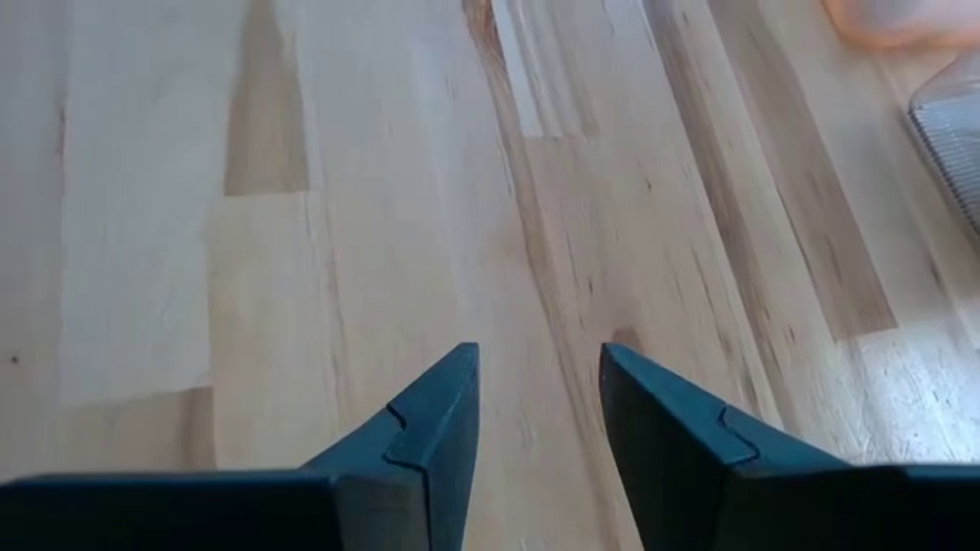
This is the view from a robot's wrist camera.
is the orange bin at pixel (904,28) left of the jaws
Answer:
No.
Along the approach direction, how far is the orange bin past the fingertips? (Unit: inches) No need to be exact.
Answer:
9
